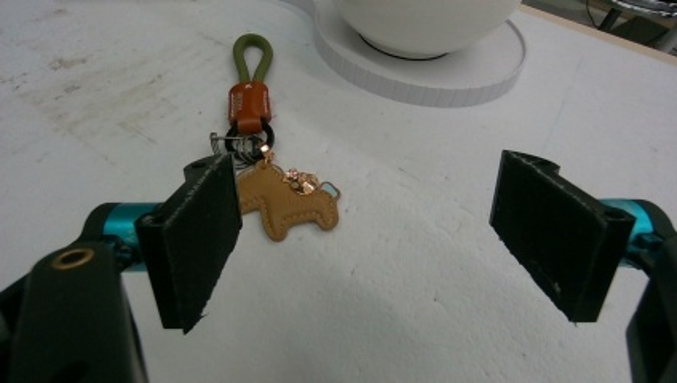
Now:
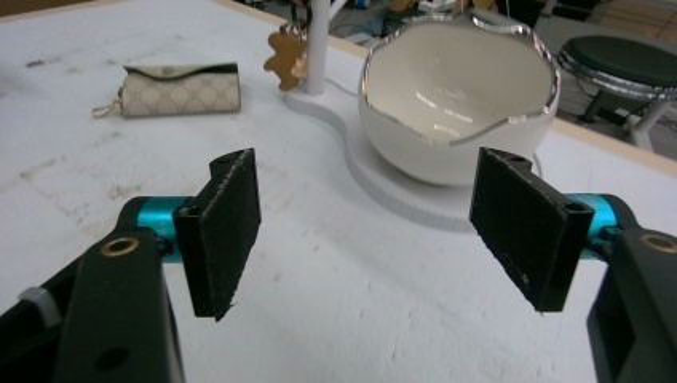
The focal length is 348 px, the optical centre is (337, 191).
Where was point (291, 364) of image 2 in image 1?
hidden
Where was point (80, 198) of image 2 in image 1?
[17, 68]
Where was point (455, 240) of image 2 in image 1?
[425, 113]
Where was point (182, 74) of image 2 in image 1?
out of view
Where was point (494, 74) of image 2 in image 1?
out of view
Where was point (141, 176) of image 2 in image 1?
[87, 50]
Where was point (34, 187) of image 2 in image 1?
out of view
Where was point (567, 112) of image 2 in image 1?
hidden
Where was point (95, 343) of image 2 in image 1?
on the gripper
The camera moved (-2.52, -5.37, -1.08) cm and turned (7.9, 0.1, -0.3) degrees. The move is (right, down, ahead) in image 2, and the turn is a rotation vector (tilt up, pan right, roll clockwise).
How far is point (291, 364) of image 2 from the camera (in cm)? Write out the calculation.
Same point in image 1: hidden, so can't triangulate
Depth by eye ≈ 17.4 cm
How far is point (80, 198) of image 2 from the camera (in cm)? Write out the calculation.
Same point in image 1: (17, 68)
Lens distortion: small
Without the rotation = (17, 68) rotated by (-7.9, -0.1, 0.3) degrees = (29, 118)
Disparity in y = 118 - 198 = -80 px
Pixels from centre = 118 - 191 = -73 px
Depth = (focal length · move down - pixels from centre · move ahead) / disparity = (348 · (-5.37) - (-73) · (-1.08)) / (-80) = (-1868.76 - 78.84) / (-80) = -1947.6 / (-80) = 24.3 cm
